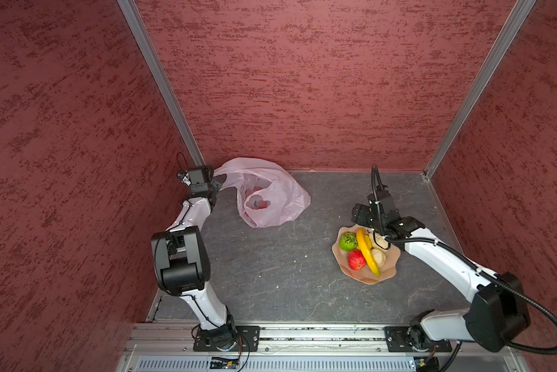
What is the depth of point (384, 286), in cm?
87.0
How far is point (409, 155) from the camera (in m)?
1.190
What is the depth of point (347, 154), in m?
1.181
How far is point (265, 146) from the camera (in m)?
1.148
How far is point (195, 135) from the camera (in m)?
1.106
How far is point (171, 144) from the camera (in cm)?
98.1
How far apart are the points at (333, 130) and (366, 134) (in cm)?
15.6
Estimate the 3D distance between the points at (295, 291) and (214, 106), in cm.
80.8
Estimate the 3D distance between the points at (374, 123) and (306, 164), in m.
0.393
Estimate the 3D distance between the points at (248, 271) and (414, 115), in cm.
94.5
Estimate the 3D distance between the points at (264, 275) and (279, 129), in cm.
62.6
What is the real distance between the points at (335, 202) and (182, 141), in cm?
76.2
